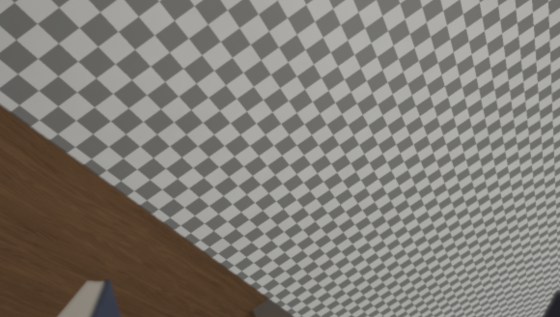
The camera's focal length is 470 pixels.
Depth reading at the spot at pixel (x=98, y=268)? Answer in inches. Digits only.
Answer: 65.4
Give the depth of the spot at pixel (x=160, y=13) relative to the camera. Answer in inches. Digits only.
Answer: 10.9
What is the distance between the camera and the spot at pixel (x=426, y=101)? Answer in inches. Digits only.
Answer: 16.3
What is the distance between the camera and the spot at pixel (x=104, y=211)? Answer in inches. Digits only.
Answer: 59.4
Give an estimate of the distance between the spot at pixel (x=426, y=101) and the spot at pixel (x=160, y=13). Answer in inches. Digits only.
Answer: 9.6
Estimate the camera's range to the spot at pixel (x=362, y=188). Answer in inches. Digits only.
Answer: 18.1
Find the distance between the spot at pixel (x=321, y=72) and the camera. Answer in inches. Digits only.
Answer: 13.8
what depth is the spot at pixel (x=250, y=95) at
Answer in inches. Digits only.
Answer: 13.3
